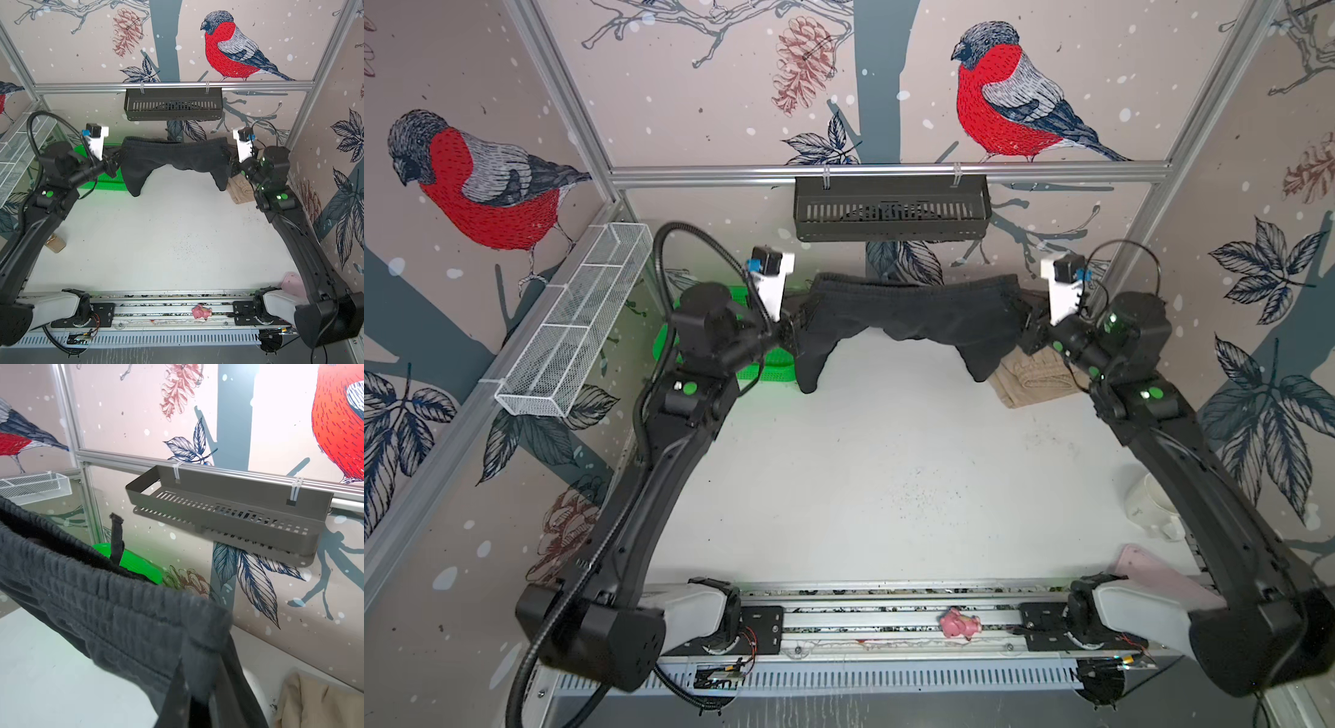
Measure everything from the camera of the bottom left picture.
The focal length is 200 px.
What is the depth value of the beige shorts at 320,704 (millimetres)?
396 mm

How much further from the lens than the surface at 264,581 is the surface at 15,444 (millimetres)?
123 mm

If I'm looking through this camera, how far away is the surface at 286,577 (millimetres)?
484 mm

